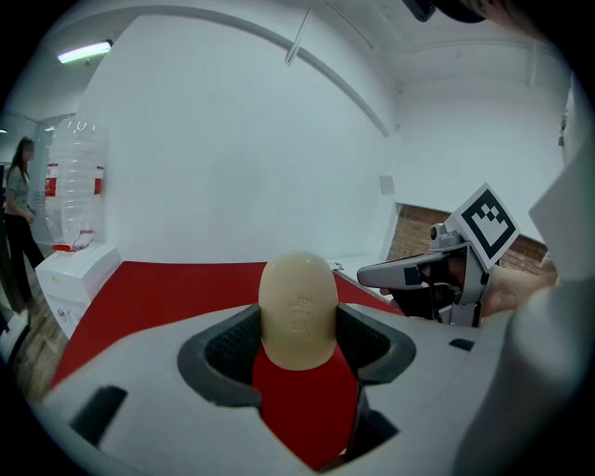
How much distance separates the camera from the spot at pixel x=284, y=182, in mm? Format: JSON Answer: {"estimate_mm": 750}
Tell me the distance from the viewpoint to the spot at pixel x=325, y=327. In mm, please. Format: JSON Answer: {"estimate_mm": 79}
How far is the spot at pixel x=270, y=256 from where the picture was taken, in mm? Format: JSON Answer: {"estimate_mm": 826}
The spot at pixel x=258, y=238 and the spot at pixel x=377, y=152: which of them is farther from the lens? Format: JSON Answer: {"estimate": "spot at pixel x=377, y=152"}
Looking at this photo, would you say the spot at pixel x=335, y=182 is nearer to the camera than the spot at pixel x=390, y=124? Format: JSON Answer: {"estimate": true}
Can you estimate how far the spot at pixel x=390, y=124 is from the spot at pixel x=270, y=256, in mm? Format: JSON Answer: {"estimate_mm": 1819}
